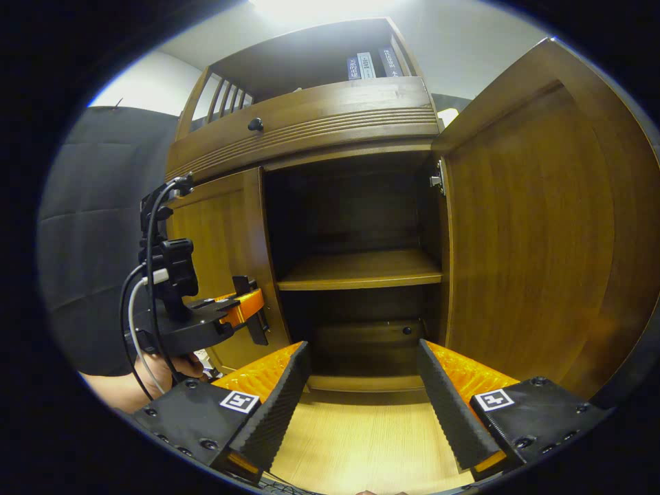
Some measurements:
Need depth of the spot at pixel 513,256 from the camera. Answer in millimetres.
123 mm
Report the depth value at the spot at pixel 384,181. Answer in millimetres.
632 mm
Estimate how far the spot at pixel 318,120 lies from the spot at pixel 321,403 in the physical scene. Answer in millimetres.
712 mm
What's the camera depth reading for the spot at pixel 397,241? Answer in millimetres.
663 mm
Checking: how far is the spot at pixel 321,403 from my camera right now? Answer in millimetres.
447 mm
